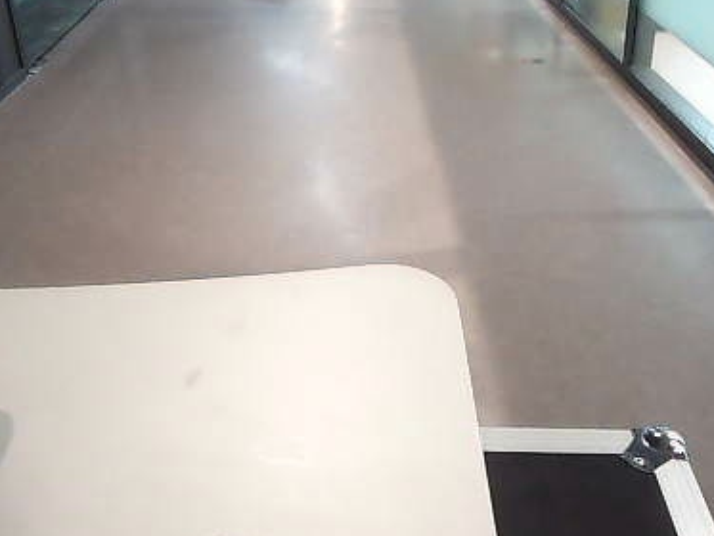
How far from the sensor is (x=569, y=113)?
2.763 m

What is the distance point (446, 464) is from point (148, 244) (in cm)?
174.9

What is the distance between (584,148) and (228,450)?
7.317 feet

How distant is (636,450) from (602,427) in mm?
830

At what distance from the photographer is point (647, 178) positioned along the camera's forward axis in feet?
7.651

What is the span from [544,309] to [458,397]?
1.362m

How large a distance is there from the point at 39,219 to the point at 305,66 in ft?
4.592

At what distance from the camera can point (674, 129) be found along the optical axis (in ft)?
8.462

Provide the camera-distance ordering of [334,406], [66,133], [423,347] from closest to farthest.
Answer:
[334,406]
[423,347]
[66,133]

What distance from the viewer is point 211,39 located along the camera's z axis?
3670mm

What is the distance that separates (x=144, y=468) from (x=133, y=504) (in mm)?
24

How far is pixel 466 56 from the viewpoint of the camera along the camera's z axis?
332.5 cm

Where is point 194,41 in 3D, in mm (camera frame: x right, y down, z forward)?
(-696, -971, 3652)

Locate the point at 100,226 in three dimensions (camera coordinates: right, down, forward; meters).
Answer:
(-0.650, -0.104, 2.178)

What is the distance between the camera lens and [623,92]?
2.903m

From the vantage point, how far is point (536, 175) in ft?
7.764

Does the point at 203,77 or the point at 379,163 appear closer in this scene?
the point at 379,163

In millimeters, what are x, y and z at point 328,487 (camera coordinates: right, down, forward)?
(-14, 105, 424)

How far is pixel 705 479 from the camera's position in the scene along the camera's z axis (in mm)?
1387

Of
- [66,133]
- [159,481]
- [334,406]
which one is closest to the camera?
[159,481]

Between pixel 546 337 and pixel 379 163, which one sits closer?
pixel 546 337

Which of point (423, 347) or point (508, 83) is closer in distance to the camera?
point (423, 347)

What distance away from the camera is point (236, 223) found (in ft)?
7.144
